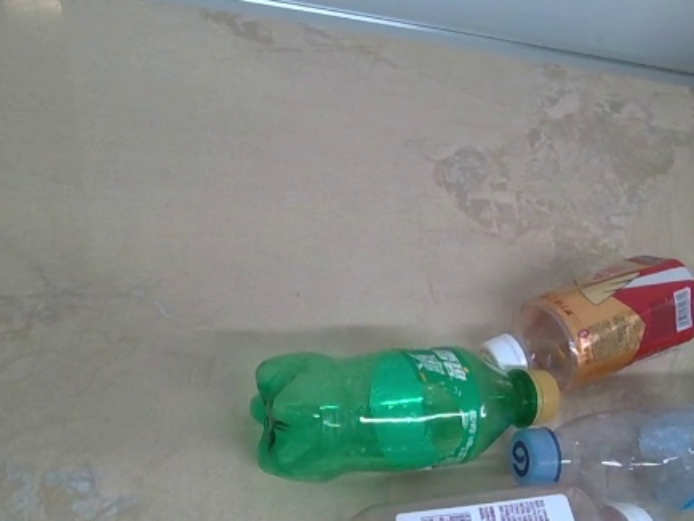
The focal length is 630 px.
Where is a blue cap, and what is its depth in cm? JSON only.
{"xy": [536, 454], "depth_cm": 32.5}
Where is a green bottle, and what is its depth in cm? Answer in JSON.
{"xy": [390, 409], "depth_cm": 28.7}
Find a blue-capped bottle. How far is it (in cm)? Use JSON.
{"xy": [690, 457], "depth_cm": 32.4}
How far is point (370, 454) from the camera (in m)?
0.289
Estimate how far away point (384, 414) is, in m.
0.287
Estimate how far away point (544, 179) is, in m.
0.479
